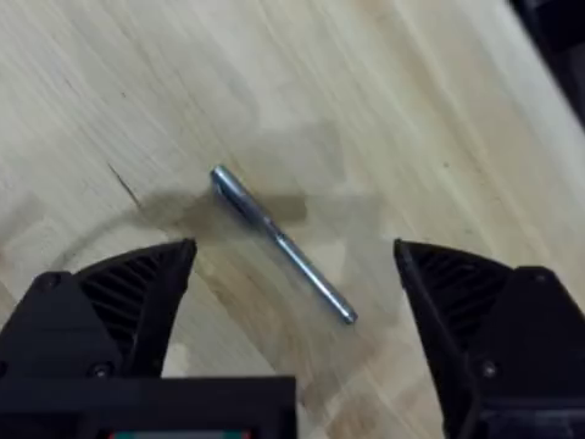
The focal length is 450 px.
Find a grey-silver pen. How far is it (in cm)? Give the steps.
Position in the image: (229, 188)
Edge pixels: (212, 170), (356, 317)
Apparent size = √((356 - 212)² + (317 - 170)²) = 206 px
Actual size ≈ 14.2 cm
Depth = focal length × actual size / apparent size = 450 × 14.2 / 206 = 31.0 cm
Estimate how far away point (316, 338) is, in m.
0.312
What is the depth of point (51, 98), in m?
0.270
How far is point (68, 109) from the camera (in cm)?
27.2
